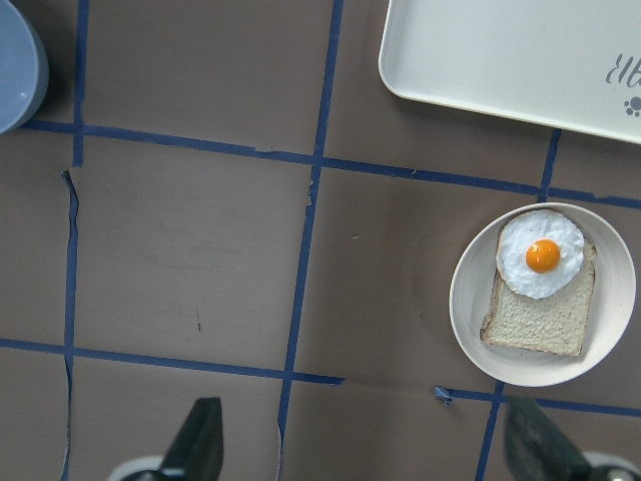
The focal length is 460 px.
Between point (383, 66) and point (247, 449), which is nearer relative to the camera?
point (383, 66)

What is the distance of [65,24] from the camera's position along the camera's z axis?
44.7cm

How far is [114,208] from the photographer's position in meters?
0.480

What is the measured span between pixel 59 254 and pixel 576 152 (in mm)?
552

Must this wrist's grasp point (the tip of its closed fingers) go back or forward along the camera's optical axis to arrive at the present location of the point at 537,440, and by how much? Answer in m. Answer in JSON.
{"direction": "back", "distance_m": 0.037}

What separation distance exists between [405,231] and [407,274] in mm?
46

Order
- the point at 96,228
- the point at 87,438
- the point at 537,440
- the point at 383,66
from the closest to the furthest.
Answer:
the point at 537,440 → the point at 383,66 → the point at 96,228 → the point at 87,438

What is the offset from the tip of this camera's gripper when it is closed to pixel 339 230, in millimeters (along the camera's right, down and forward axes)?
(3, -68, 331)

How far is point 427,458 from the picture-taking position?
1.785 ft

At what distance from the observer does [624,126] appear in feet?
1.569

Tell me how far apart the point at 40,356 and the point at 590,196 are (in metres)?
0.620

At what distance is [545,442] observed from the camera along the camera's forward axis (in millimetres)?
119

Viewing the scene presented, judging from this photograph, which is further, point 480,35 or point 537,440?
point 480,35

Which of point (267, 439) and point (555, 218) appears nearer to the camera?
point (555, 218)

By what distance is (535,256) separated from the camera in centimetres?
46.5

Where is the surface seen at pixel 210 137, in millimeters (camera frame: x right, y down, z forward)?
(-116, -103, 470)

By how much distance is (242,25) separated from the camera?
451 mm

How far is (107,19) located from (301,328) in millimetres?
367

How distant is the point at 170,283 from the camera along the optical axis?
19.55 inches

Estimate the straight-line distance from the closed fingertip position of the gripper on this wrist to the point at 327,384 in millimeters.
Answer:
378

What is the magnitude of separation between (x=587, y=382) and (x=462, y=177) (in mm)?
282

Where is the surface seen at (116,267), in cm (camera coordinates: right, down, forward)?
(-22.1, 2.9, 49.1)

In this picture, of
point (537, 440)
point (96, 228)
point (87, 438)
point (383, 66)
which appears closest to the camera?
point (537, 440)

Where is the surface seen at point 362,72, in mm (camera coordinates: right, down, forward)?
(37, -167, 462)

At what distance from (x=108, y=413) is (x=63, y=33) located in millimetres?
403

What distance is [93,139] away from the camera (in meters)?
0.467

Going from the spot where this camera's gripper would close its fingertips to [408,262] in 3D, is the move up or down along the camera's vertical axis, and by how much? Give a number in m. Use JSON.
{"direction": "up", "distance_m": 0.034}
